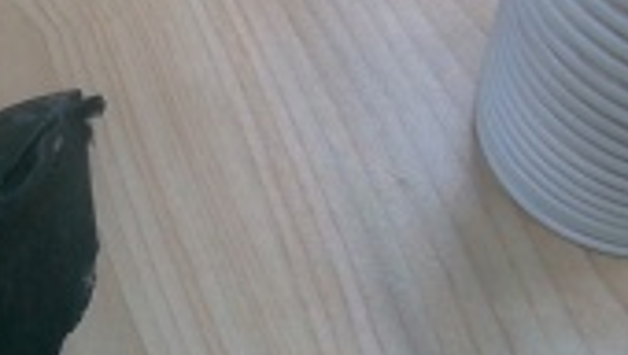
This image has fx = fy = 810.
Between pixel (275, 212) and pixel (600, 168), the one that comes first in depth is pixel (600, 168).
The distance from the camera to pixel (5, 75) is 0.22 m.
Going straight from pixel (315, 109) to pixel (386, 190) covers 0.03 m.
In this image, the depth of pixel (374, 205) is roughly 0.19 m.
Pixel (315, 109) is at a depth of 0.21 m.
